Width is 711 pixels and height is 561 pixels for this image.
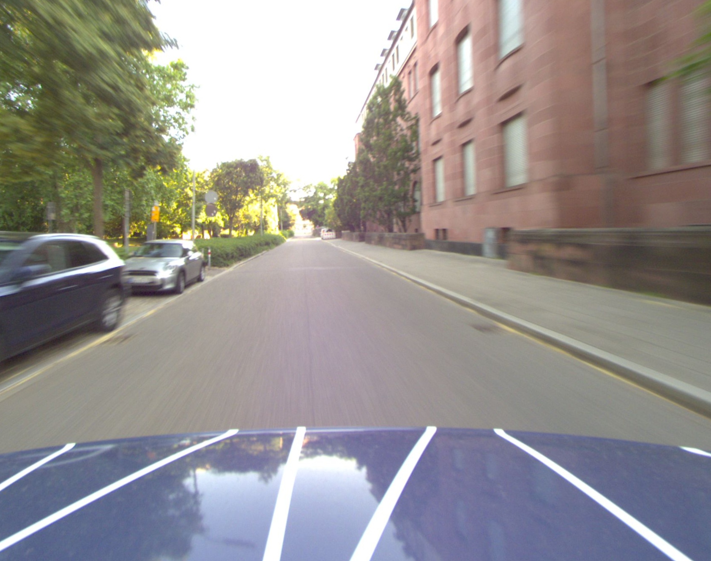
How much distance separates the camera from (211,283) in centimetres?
1276

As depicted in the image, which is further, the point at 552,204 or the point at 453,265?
the point at 453,265

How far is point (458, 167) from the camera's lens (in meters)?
17.3

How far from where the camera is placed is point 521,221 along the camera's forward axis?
1260 cm

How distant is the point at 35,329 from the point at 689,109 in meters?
13.8

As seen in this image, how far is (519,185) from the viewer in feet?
43.6

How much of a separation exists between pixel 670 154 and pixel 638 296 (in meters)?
4.99

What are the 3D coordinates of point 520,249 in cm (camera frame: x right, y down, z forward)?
(430, -90, 1103)

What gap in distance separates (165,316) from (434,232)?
15.4 m

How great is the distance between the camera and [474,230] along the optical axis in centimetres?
1597

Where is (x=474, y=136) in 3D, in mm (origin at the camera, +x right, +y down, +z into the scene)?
(4621, -5775, 15562)

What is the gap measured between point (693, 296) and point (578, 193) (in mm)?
5054

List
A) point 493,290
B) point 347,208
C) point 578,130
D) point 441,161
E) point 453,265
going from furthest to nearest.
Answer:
point 347,208
point 441,161
point 453,265
point 578,130
point 493,290

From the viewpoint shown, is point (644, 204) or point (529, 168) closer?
point (644, 204)

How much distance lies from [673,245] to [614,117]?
5.82m

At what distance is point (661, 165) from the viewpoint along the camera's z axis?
10826mm

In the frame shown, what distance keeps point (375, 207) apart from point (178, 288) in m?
23.8

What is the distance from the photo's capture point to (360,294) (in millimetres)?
10107

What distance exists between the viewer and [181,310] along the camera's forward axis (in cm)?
846

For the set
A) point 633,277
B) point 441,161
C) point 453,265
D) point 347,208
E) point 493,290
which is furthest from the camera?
point 347,208

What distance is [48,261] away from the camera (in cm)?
470

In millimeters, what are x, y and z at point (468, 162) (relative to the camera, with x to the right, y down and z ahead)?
(4690, -5060, 16731)
